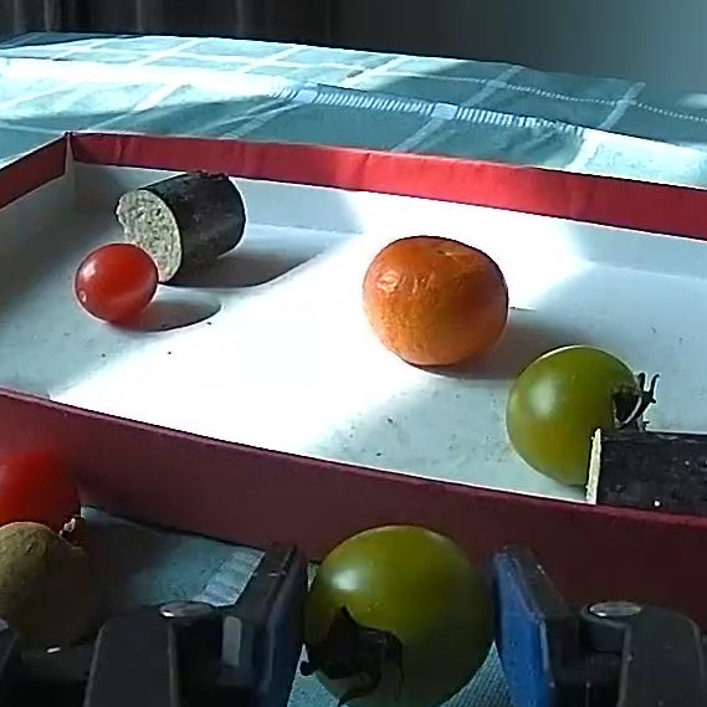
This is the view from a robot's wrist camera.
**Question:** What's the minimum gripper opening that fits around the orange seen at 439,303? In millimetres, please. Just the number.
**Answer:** 43

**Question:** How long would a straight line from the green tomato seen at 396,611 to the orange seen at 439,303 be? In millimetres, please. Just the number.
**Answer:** 148

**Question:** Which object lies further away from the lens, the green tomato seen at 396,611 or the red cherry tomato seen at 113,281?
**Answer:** red cherry tomato

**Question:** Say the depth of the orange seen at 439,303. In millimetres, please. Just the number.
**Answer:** 266

